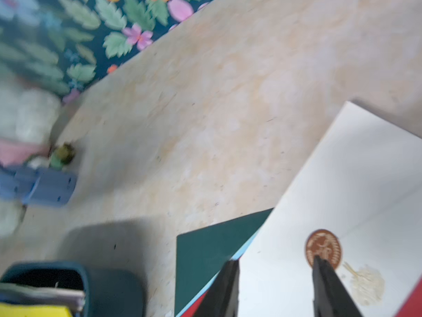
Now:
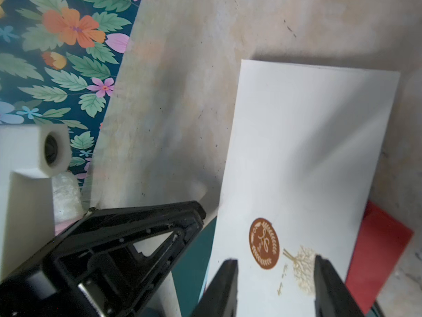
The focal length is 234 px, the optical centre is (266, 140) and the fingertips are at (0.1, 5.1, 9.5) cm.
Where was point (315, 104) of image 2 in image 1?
[411, 165]
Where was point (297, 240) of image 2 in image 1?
[362, 259]
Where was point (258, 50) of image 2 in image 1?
[357, 99]
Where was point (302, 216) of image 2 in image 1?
[375, 243]
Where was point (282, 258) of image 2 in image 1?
[341, 269]
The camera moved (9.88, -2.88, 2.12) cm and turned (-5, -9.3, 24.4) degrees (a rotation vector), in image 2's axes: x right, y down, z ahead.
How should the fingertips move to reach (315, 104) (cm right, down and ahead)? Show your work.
Match in image 1: (411, 165)
Lens distortion: small
Without the rotation = (411, 165) rotated by (5, 9.3, -24.4) degrees = (463, 68)
Disparity in x = 463 − 315 = 148 px
Pixels from centre = 463 − 266 = 197 px
Depth = (focal length × move right − pixels from centre × move ahead) / disparity = (234 × 9.88 − 197 × 2.12) / 148 = (2311.92 − 417.64) / 148 = 1894.28 / 148 = 12.8 cm
Right of the camera ≈ 2.7 cm
Down from the camera ≈ -1.8 cm
Offset = (right, down, depth) − fingertips = (2.7, -1.8, 12.8) − (0.1, 5.1, 9.5) = (2.6, -6.9, 3.3) cm
Between the fingers? no
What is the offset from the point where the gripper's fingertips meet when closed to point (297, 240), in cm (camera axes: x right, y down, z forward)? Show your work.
Match in image 1: (362, 259)
Lens distortion: small
Without the rotation = (362, 259) rotated by (5, 9.3, -24.4) degrees = (446, 184)
Disparity in x = 446 − 297 = 149 px
Pixels from centre = 446 − 266 = 180 px
Depth = (focal length × move right − pixels from centre × move ahead) / disparity = (234 × 9.88 − 180 × 2.12) / 149 = (2311.92 − 381.6) / 149 = 1930.32 / 149 = 13.0 cm
Right of the camera ≈ 1.7 cm
Down from the camera ≈ 5.2 cm
Offset = (right, down, depth) − fingertips = (1.7, 5.2, 13.0) − (0.1, 5.1, 9.5) = (1.6, 0.1, 3.5) cm
Between the fingers? no
